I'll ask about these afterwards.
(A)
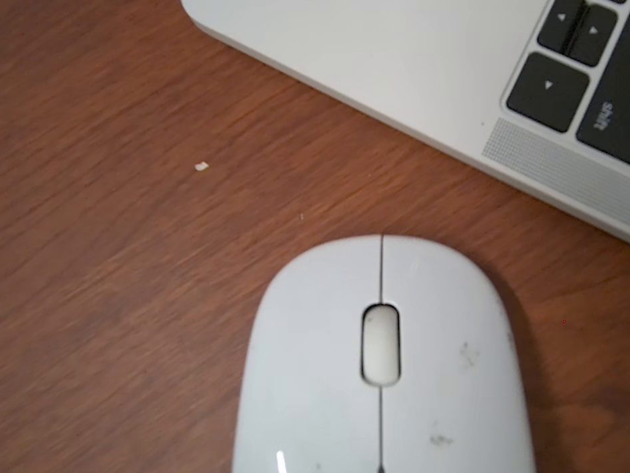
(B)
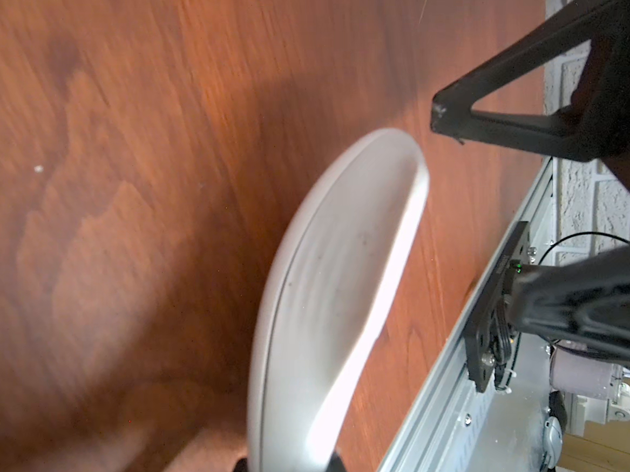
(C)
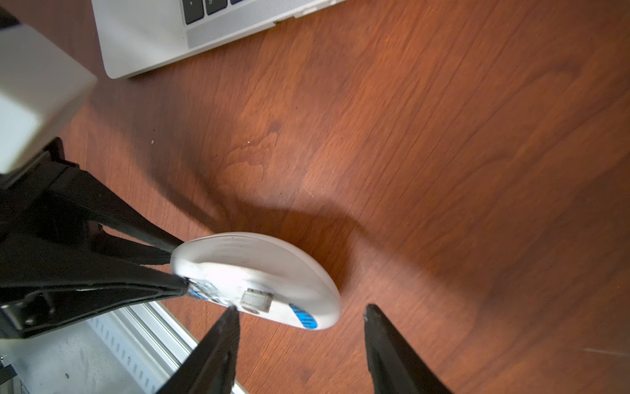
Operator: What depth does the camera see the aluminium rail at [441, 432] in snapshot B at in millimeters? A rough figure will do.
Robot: 269 mm
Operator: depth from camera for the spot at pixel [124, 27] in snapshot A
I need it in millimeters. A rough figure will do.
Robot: 151 mm
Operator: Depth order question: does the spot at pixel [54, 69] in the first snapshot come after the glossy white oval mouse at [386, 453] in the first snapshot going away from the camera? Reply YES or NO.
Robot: YES
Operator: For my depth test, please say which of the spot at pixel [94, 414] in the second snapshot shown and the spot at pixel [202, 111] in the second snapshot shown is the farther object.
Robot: The spot at pixel [202, 111] in the second snapshot shown
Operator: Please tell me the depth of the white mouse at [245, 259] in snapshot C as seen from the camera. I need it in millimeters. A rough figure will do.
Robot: 122 mm
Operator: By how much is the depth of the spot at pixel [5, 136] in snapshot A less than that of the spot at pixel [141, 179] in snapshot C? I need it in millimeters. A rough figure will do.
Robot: 53 mm
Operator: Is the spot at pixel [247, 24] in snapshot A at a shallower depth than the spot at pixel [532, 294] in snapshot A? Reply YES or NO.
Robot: NO
